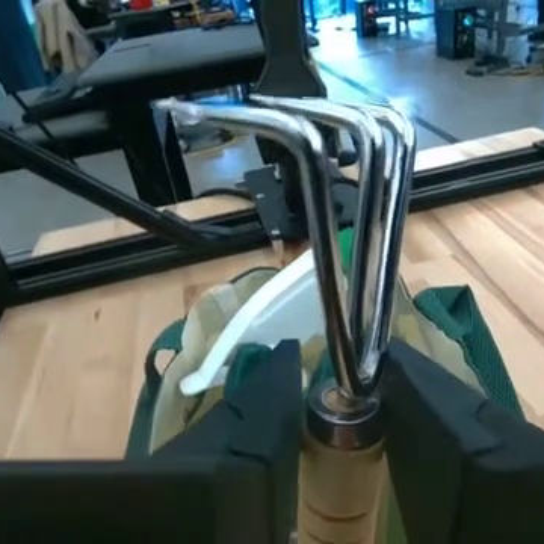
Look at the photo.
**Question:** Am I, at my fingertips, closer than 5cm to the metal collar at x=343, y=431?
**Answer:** Yes

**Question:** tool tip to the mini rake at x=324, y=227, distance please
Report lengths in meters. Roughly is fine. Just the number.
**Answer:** 0.04

